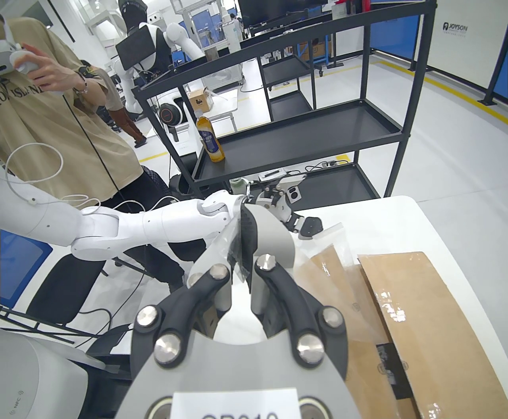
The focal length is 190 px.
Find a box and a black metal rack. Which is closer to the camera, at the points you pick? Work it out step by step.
Box: pixel (200, 98), depth: about 161.6 cm
Black metal rack: pixel (355, 125), depth: about 71.6 cm
Comparison: 71.6 < 161.6
Answer: black metal rack
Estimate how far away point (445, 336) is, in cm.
22.0
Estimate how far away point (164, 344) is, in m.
0.055
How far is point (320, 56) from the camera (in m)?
3.192
